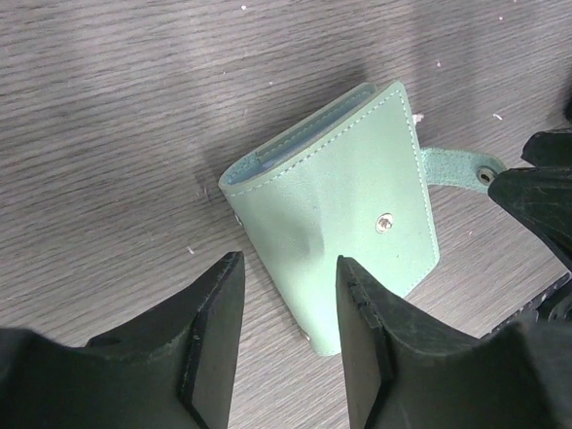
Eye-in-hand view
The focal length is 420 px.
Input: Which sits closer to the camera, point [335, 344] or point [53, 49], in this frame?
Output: Point [53, 49].
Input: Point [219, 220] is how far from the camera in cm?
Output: 15.9 cm.
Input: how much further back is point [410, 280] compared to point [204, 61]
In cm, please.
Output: 6.4 cm.
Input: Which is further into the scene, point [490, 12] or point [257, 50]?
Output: Point [490, 12].
